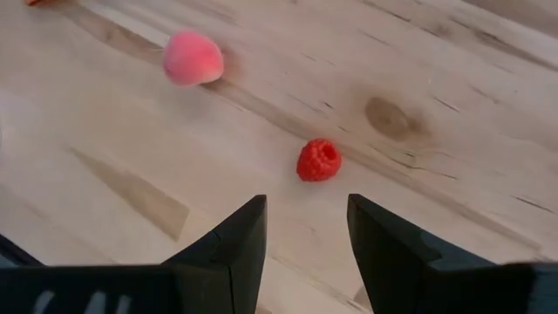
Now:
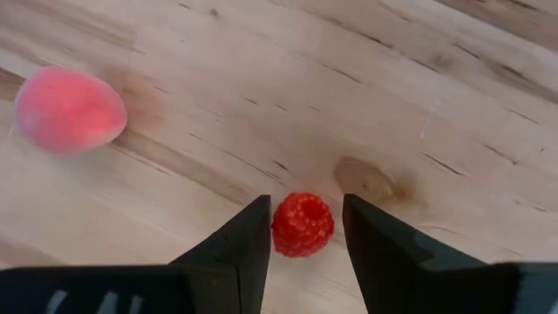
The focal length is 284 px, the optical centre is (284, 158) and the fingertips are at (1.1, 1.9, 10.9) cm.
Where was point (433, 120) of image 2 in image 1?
[437, 71]
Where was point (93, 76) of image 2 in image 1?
[209, 38]
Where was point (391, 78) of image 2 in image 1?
[407, 42]
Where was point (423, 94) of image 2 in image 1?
[429, 53]
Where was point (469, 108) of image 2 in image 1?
[462, 62]
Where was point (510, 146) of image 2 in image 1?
[492, 90]
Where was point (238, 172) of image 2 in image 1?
[296, 110]
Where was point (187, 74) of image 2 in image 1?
[269, 40]
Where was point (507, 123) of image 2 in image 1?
[490, 73]
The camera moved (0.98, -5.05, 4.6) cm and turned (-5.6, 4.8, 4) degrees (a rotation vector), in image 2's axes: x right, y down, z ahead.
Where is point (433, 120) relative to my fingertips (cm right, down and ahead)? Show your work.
Same point in image 1: (437, 71)
Lens distortion: small
Without the rotation = (437, 71) rotated by (5.6, -4.8, -4) degrees = (405, 34)
Disparity in y = 34 - 120 = -86 px
Pixels from centre = 34 - 158 = -124 px
Depth = (focal length × move down - pixels from centre × move ahead) / disparity = (284 × (-5.05) - (-124) × 4.6) / (-86) = (-1434.2 - (-570.4)) / (-86) = -863.8 / (-86) = 10.0 cm
Right of the camera = (x - centre x) × depth / focal length = (433 - 284) × 10.0 / 284 = 5.2 cm
Down from the camera = (y - centre y) × depth / focal length = (120 - 158) × 10.0 / 284 = -1.3 cm
Offset = (right, down, depth) - fingertips = (5.2, -1.3, 10.0) - (1.1, 1.9, 10.9) = (4.1, -3.2, -0.9) cm
If I closed now, would that point be between the fingertips? no
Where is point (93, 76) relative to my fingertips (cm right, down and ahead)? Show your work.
Same point in image 1: (209, 38)
Lens distortion: small
Without the rotation = (209, 38) rotated by (5.6, -4.8, -4) degrees = (169, 7)
Disparity in x = 169 - 93 = 76 px
Pixels from centre = 169 - 284 = -115 px
Depth = (focal length × move right - pixels from centre × move ahead) / disparity = (284 × 0.98 - (-115) × 4.6) / 76 = (278.32 - (-529)) / 76 = 807.32 / 76 = 10.6 cm
Right of the camera = (x - centre x) × depth / focal length = (93 - 284) × 10.6 / 284 = -7.1 cm
Down from the camera = (y - centre y) × depth / focal length = (76 - 158) × 10.6 / 284 = -3.1 cm
Offset = (right, down, depth) - fingertips = (-7.1, -3.1, 10.6) - (1.1, 1.9, 10.9) = (-8.2, -5.0, -0.3) cm
If I closed now, would that point be between the fingertips? no
